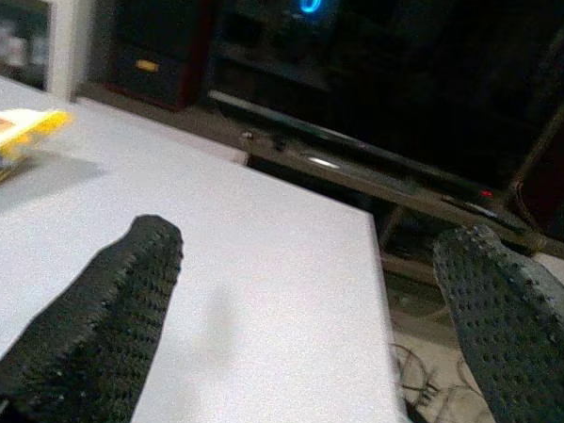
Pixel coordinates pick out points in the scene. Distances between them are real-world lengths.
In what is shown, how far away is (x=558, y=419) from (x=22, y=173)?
49.2 centimetres

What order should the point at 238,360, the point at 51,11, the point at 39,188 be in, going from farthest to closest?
the point at 51,11 → the point at 39,188 → the point at 238,360

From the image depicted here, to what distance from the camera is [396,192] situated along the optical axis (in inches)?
43.58

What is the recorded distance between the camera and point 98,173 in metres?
0.468

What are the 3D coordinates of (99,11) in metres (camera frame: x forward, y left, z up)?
(1.038, 0.504, 0.551)

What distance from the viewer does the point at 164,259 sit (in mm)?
87

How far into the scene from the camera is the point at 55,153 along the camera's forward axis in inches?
18.79

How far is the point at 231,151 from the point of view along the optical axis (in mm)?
1051

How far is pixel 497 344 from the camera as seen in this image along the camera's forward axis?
0.251ft

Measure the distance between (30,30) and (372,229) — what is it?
1034 mm

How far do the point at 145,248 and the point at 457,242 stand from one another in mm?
71

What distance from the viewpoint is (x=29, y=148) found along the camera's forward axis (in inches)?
18.38

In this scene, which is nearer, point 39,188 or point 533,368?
point 533,368

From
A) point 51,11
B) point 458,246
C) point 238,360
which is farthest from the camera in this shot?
point 51,11

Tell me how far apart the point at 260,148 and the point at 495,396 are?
1010 millimetres

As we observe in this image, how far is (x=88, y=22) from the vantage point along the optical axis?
100.8cm

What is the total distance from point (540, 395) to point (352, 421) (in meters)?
0.245

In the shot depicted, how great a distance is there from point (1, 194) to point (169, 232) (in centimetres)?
38.0

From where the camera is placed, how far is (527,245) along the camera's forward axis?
115.4 cm

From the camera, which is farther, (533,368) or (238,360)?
(238,360)

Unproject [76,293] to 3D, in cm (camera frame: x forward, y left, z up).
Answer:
(6.4, 3.5, -1.4)

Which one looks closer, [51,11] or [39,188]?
[39,188]

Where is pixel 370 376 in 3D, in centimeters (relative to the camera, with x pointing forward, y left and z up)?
(32.3, -7.5, -13.9)
